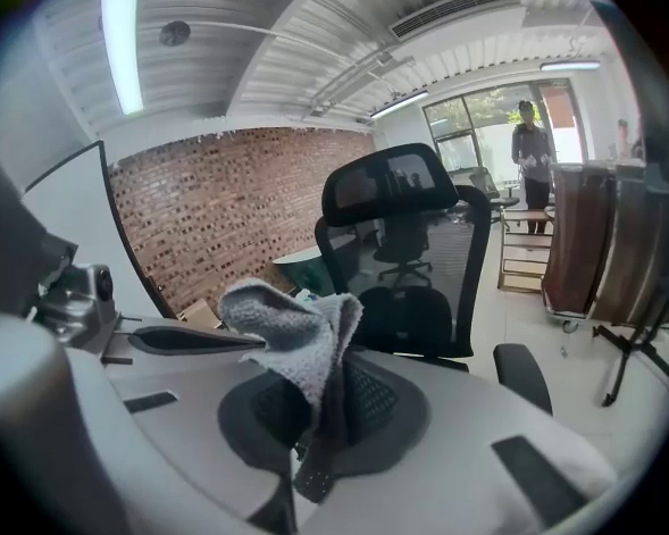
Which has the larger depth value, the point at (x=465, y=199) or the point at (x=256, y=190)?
point at (x=256, y=190)

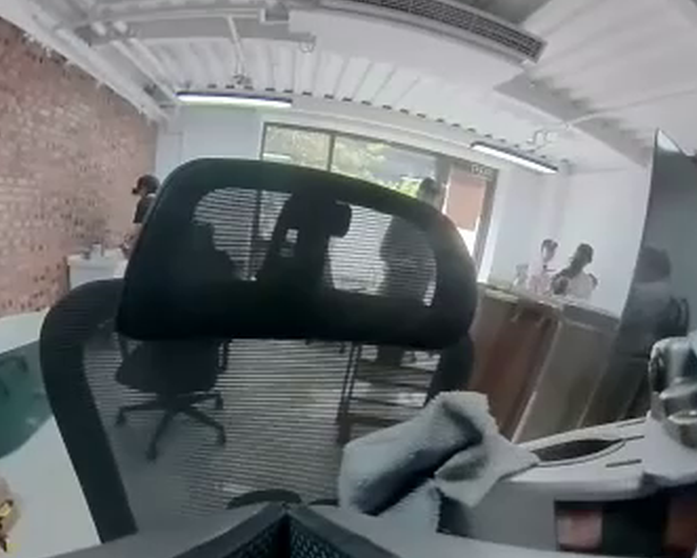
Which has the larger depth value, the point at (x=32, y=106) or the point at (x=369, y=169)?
point at (x=369, y=169)

